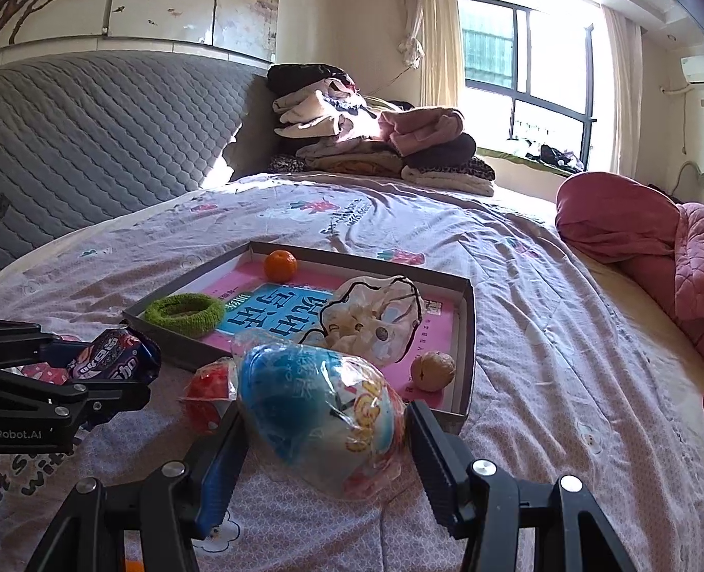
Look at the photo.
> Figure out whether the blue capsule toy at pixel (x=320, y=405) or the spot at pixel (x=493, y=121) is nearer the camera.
blue capsule toy at pixel (x=320, y=405)
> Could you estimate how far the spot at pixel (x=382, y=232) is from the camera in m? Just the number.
0.57
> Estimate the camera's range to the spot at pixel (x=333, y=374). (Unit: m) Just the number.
0.10
